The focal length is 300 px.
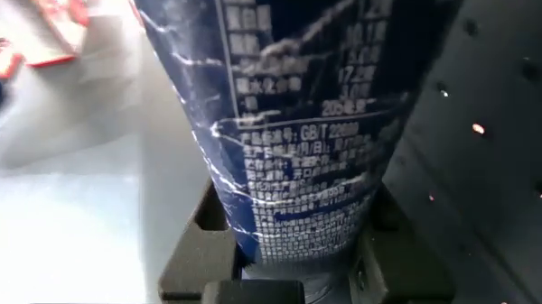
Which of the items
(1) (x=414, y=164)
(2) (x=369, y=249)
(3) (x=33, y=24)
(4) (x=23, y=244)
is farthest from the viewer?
(3) (x=33, y=24)

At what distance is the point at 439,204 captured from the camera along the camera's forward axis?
13.2 cm

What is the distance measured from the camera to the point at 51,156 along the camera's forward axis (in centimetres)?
24.0

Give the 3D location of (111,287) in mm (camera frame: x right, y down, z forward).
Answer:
(-97, 83, 177)

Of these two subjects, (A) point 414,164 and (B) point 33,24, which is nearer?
(A) point 414,164

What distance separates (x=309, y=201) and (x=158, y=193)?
17.7 cm

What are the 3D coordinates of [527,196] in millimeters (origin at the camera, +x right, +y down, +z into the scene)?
(80, 14, 91)

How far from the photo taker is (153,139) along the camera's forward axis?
0.805 ft

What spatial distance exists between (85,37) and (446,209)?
15.82 inches

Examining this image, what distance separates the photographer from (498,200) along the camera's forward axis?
102mm

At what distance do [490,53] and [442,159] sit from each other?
4.8 cm

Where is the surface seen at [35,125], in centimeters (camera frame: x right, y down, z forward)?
(-21.4, -2.4, 26.3)

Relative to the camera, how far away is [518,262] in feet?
0.331

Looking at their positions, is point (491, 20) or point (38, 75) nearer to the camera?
point (491, 20)

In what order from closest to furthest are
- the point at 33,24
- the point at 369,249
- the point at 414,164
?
1. the point at 369,249
2. the point at 414,164
3. the point at 33,24

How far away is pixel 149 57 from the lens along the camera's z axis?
31.1 cm

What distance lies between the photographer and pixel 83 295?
175mm

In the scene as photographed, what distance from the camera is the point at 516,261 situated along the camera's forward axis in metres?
0.102

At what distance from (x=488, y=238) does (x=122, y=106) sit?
11.06 inches

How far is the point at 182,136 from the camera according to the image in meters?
0.245

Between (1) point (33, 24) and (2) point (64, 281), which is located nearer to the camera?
(2) point (64, 281)

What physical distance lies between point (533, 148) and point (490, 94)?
2.0 centimetres

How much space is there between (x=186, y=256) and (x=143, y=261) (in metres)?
0.132
